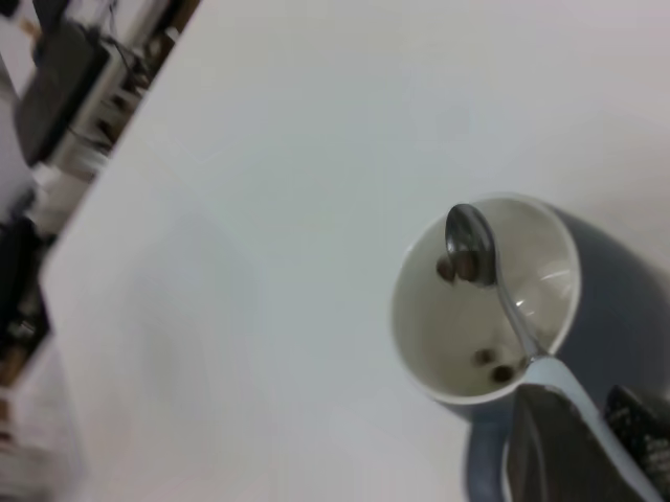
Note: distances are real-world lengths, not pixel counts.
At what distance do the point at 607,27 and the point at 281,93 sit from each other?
27.2 centimetres

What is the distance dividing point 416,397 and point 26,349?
6.847 ft

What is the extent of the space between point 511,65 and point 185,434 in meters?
0.325

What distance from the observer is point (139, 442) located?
492 mm

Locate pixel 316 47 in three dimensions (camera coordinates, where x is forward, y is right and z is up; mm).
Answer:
(509, -10, 167)

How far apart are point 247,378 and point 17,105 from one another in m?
1.130

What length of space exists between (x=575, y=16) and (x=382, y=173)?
0.138 m

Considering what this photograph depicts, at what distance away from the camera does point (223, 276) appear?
493mm

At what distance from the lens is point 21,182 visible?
8.402 feet

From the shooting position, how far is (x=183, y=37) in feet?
2.334

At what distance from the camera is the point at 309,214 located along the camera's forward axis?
0.444 m

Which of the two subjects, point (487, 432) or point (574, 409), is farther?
point (487, 432)

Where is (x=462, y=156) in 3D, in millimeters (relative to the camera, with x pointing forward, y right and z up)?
(362, 75, 57)

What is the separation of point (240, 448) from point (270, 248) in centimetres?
14.0

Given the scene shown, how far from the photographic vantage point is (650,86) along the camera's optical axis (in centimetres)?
29.5

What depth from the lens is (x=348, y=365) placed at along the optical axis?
1.211 ft

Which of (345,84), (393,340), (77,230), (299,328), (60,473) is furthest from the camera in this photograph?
(60,473)

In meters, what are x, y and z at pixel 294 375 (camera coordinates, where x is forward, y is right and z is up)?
(0.398, -0.022, -0.074)

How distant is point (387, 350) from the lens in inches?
13.88

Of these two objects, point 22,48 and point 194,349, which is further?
point 22,48

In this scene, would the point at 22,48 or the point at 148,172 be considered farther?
the point at 22,48

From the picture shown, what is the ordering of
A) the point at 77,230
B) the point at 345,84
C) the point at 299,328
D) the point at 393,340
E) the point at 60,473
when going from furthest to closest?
the point at 60,473 > the point at 77,230 > the point at 345,84 > the point at 299,328 > the point at 393,340

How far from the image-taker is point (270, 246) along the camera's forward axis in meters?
0.463
